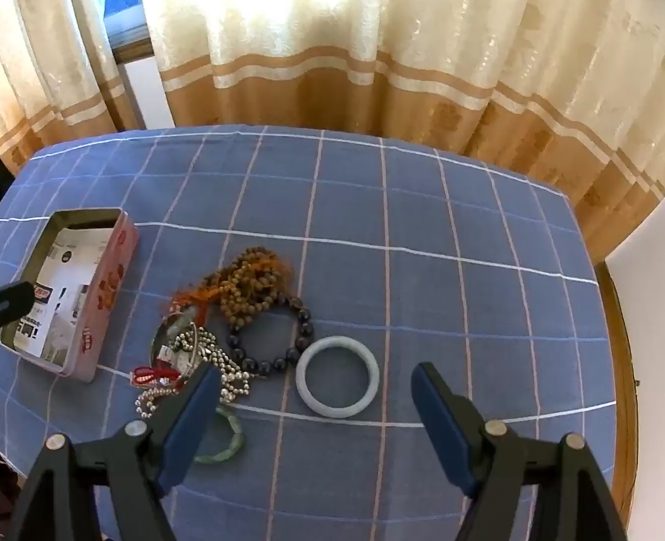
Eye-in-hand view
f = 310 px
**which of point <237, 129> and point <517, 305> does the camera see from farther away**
point <237, 129>

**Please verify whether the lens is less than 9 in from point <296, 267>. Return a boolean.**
false

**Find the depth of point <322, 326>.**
11.2 in

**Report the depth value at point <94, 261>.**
11.8 in

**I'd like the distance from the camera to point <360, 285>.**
12.2 in

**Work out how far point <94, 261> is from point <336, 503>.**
15.1 in

